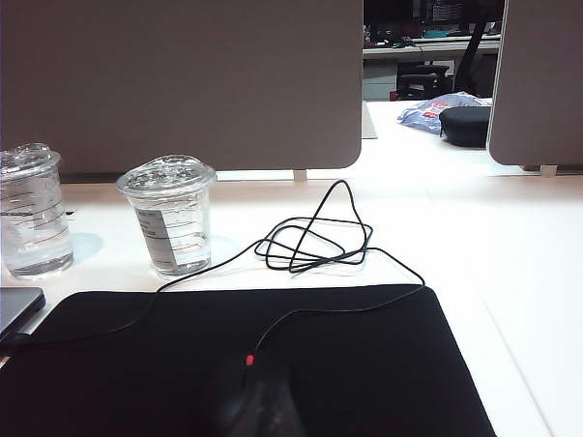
**Question:** Is the cup lid at 172,174 left or right of the robot hand? Tell me briefly.
**Answer:** Left, judging by the image.

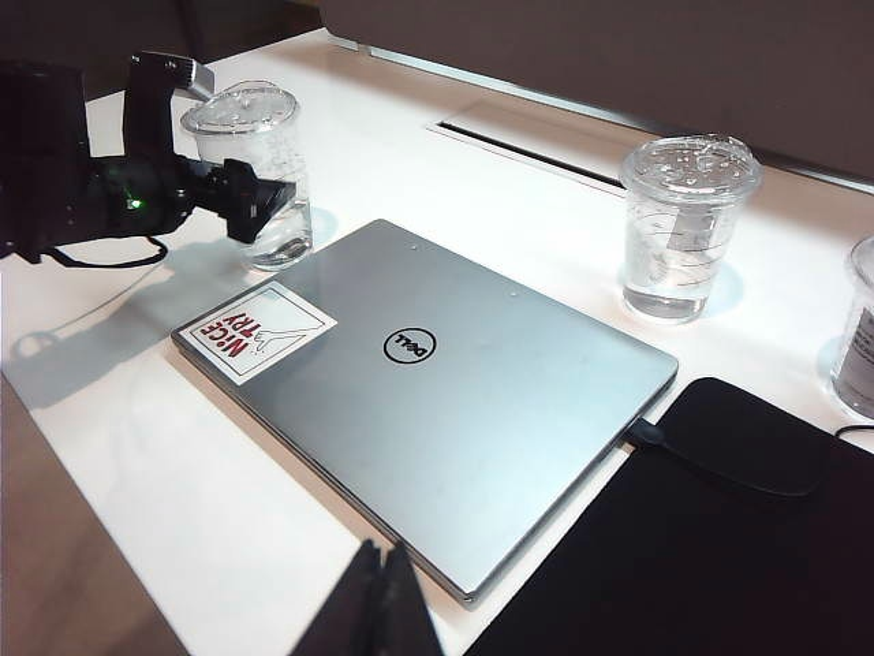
**Question:** Is the labelled cup at 854,365 left or right of the robot hand? Tell me briefly.
**Answer:** Right, judging by the image.

